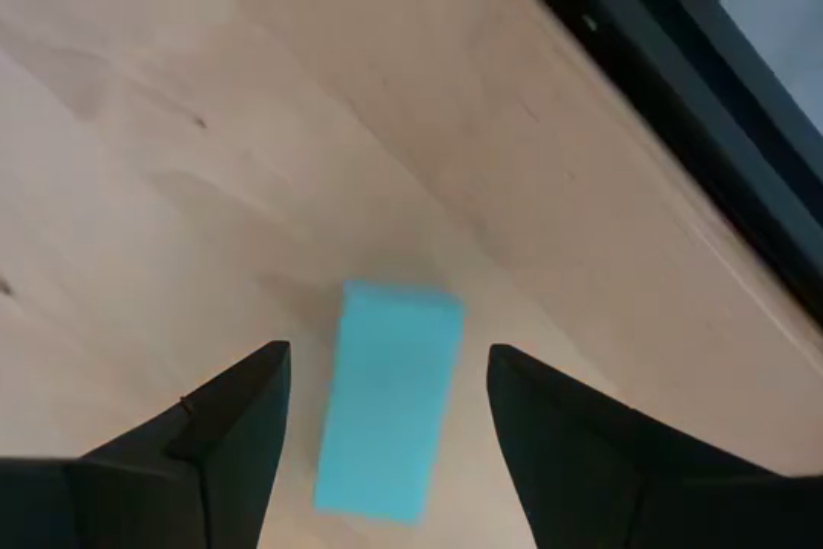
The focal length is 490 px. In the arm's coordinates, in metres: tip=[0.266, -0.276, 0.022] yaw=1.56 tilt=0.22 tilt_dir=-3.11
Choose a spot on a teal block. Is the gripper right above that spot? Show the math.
Teal block: at (386, 400)
Where the gripper would land: (387, 347)
Error right in the image ≈ -0.001 m
Error up in the image ≈ -0.014 m
Image right, in the arm's axes = (cos(yaw), sin(yaw)) = (cos(1.56), sin(1.56)) = (0.011, 1.000)
Image up, in the arm's axes = (-sin(yaw), cos(yaw)) = (-1.000, 0.011)
Move = error right × image right + error up × image up = -0.001 × (0.011, 1.000) + (-0.014) × (-1.000, 0.011) = (0.014, -0.001) m
New position = tip + move = (0.266, -0.276) + (0.014, -0.001) = (0.280, -0.277) m
Length of the move = √(0.014² + (-0.001)²) = 0.014 m
Lined up (within 0.02 m)? 0.014 < 0.02, so yes
